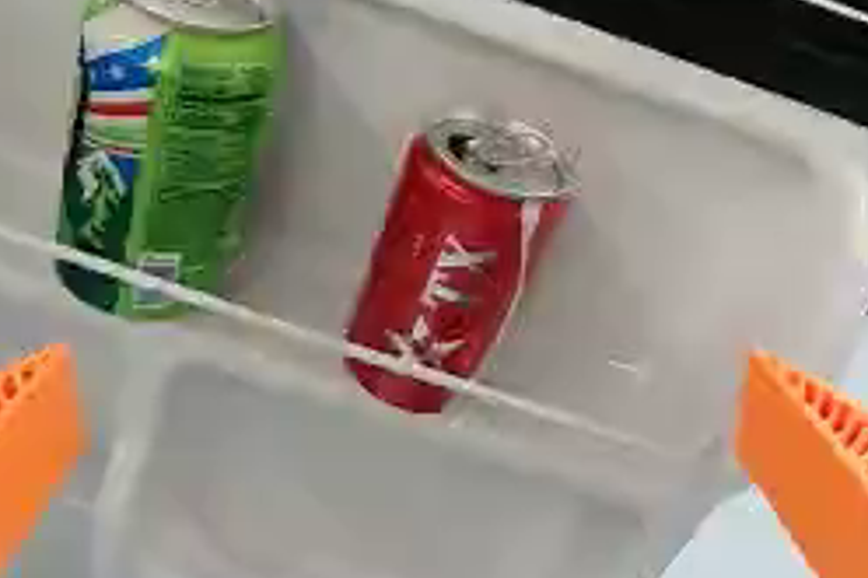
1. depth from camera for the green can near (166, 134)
Roughly 254 mm.
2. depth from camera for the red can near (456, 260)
Roughly 268 mm.
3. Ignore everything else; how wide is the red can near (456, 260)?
Roughly 49 mm.
